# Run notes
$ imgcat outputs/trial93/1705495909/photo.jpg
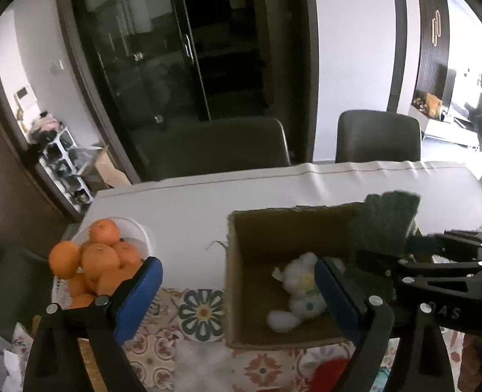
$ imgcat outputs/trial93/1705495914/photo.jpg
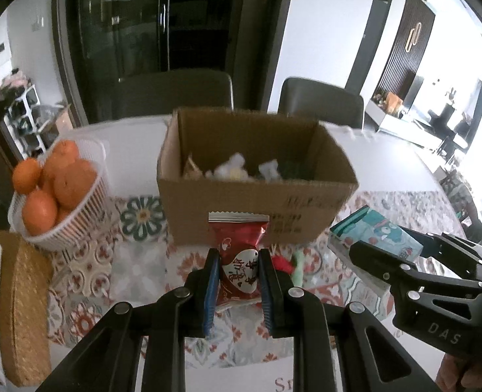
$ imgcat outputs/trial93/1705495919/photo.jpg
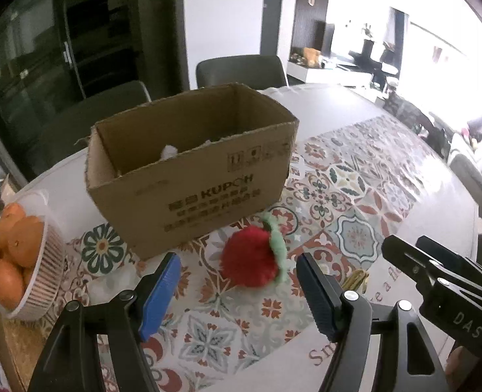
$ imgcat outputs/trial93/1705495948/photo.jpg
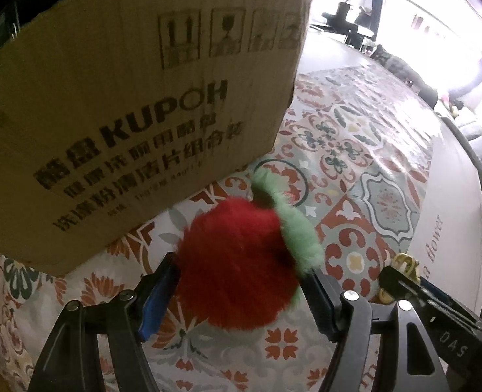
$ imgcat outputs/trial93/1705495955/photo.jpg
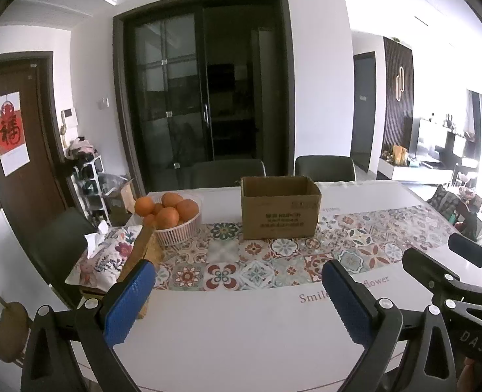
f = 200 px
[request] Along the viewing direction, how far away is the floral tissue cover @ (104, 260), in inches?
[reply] 13.8 inches
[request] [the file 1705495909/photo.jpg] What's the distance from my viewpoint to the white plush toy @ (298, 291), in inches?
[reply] 9.3 inches
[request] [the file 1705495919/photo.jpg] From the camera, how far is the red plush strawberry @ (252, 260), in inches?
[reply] 8.2 inches
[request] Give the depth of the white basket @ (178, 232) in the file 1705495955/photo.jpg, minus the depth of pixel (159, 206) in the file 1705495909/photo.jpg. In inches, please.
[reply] 5.0 inches
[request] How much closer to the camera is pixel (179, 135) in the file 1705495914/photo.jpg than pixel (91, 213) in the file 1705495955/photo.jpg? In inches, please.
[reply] 55.9 inches
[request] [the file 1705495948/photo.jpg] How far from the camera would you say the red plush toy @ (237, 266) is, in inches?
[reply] 3.2 inches
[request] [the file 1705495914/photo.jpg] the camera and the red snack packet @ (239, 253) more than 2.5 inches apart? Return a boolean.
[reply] true
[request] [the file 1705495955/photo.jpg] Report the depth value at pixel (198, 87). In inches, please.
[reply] 60.9 inches
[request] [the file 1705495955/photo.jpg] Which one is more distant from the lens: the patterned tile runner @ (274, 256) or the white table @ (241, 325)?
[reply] the patterned tile runner
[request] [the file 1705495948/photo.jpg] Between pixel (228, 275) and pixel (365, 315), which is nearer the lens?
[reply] pixel (365, 315)
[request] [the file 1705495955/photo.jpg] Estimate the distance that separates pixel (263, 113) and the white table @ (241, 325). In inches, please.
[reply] 70.3 inches
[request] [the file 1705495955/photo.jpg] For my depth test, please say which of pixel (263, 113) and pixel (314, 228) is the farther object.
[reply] pixel (263, 113)
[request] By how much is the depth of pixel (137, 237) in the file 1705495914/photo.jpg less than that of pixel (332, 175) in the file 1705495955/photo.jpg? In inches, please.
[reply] 28.2 inches
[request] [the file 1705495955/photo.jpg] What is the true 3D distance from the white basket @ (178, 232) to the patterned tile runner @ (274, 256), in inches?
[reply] 11.6 inches
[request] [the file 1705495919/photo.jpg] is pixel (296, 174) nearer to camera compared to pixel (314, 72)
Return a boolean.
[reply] true
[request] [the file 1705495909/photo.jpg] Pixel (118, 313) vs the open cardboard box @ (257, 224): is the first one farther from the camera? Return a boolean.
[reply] false
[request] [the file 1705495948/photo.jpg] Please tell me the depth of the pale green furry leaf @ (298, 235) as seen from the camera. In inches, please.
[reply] 3.3 inches
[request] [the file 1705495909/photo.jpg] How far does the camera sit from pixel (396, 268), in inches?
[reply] 3.7 inches
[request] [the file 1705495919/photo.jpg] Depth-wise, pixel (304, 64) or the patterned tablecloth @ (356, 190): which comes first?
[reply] the patterned tablecloth @ (356, 190)
